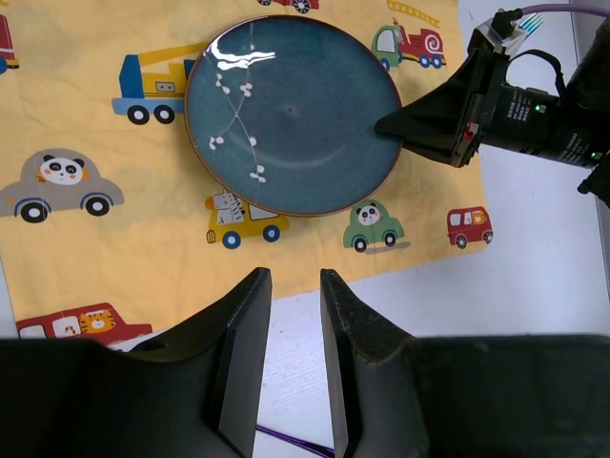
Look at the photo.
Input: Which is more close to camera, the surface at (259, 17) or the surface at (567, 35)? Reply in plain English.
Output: The surface at (259, 17), it seems.
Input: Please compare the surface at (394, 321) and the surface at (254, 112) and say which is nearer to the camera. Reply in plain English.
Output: Pretty sure it's the surface at (254, 112).
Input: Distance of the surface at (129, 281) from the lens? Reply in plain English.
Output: Close to 13.0 inches.
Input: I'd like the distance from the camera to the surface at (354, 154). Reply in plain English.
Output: The depth is 15.0 inches.
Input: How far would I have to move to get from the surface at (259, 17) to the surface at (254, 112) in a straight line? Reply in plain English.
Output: Roughly 3.7 inches.
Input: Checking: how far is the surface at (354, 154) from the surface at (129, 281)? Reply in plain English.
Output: Estimated: 9.7 inches.
